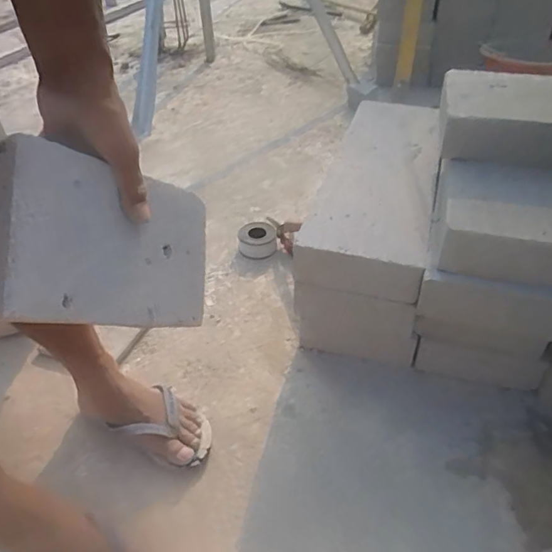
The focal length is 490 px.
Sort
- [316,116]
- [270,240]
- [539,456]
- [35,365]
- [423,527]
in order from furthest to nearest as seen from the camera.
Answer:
1. [316,116]
2. [270,240]
3. [35,365]
4. [539,456]
5. [423,527]

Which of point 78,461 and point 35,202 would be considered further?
point 78,461

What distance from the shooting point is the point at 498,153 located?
77.2 centimetres

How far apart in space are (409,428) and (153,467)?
385mm

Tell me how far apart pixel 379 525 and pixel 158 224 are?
18.85 inches

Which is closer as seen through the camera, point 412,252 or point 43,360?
point 412,252

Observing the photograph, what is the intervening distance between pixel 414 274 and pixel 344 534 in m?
0.360

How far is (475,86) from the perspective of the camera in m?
0.828

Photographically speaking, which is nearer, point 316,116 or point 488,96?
point 488,96

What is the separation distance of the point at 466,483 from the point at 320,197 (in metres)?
0.495

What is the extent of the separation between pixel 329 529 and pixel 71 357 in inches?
16.62

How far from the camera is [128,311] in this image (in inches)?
17.17

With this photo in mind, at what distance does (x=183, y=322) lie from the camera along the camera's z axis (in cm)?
49.5

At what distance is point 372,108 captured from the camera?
1134mm

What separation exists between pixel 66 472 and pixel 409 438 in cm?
50.7

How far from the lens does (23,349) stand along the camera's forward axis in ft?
3.061

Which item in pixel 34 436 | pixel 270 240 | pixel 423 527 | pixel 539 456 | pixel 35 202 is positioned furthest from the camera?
pixel 270 240

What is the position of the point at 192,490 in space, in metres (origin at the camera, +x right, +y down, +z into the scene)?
(-0.116, 0.300, 0.700)

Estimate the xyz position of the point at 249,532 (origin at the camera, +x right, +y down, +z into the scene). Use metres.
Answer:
(-0.034, 0.337, 0.653)

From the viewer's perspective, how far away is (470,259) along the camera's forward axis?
0.665 m

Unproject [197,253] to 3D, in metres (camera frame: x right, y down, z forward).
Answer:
(-0.080, -0.023, 0.509)

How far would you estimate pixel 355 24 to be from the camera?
2.586 m

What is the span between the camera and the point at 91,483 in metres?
0.711
